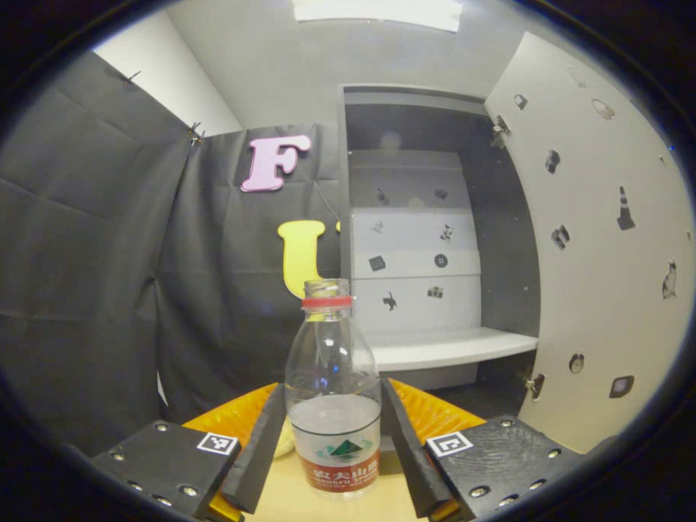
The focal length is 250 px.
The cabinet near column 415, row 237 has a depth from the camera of 23.9 in.
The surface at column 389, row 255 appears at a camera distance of 23.7 in.
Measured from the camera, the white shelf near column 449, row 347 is 15.4 in away.
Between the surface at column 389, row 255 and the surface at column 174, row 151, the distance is 39.4 in.
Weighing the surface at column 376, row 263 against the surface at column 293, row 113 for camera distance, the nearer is the surface at column 376, row 263.
